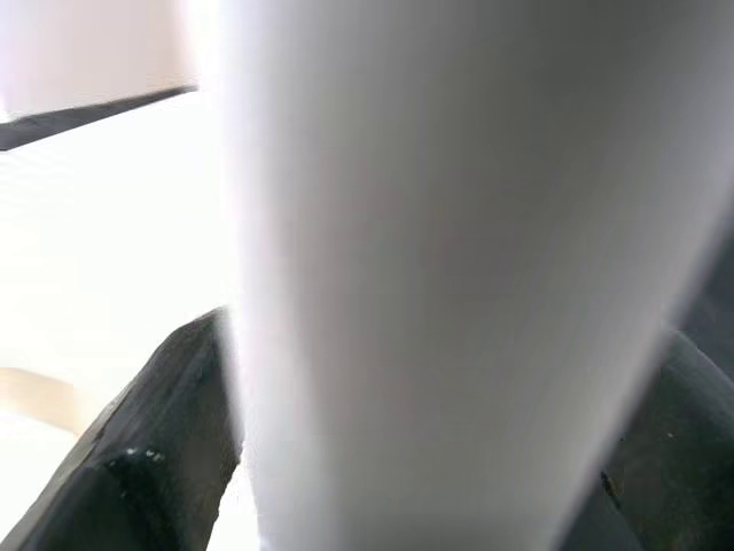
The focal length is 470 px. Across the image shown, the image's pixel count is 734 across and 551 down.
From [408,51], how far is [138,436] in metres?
0.055

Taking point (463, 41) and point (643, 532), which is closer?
point (463, 41)

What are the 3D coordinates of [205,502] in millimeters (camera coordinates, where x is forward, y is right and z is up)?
(68, -24, -34)

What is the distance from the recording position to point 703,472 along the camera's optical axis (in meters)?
0.061

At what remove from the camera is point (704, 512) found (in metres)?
0.061

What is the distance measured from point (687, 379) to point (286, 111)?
0.063m

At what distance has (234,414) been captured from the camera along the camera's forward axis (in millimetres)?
72

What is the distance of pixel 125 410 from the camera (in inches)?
2.41

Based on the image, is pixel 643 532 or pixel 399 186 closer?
pixel 399 186

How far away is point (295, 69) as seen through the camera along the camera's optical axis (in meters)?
0.055

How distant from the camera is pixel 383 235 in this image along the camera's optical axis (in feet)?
0.163

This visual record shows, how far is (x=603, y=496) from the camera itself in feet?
0.295

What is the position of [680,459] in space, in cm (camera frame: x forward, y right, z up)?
(6.3, 4.3, -2.6)

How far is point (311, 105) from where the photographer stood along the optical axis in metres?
0.054

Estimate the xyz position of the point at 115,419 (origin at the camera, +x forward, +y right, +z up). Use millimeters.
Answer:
(61, -33, -20)

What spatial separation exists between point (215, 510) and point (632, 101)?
79 mm

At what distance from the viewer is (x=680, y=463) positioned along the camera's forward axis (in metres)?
0.063

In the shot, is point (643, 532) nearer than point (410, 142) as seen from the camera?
No

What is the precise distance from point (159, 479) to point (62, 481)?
0.011 m
